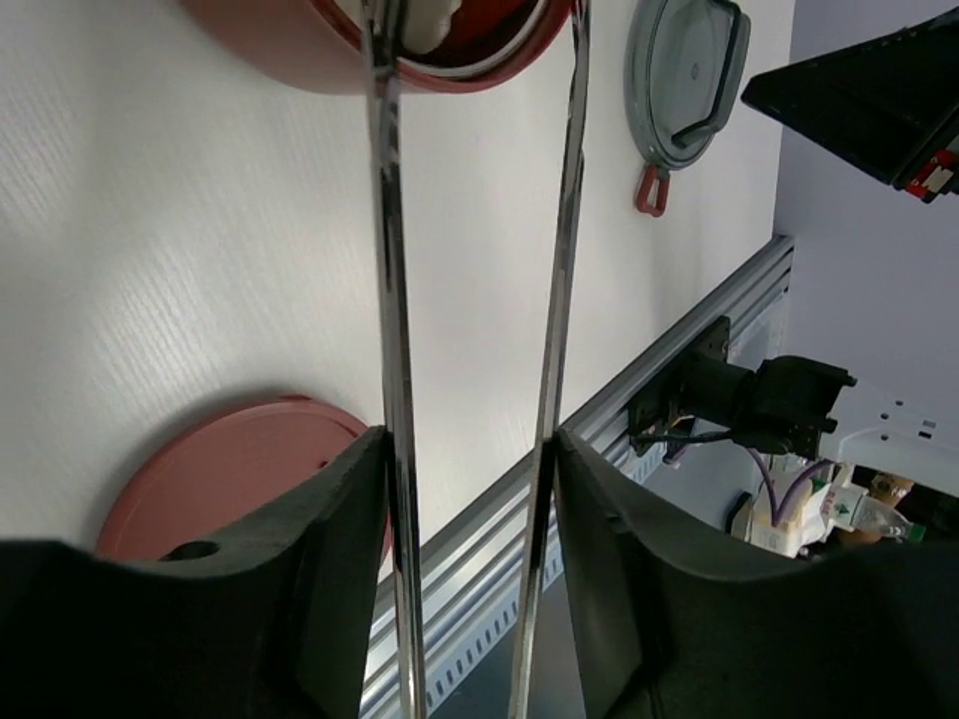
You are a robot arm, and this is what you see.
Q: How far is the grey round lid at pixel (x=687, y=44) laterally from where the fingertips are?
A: right: 15.4 cm
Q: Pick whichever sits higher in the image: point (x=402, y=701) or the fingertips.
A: the fingertips
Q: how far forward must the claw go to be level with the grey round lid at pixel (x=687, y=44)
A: approximately 38.5 cm
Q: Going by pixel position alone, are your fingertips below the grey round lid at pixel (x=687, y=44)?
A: yes
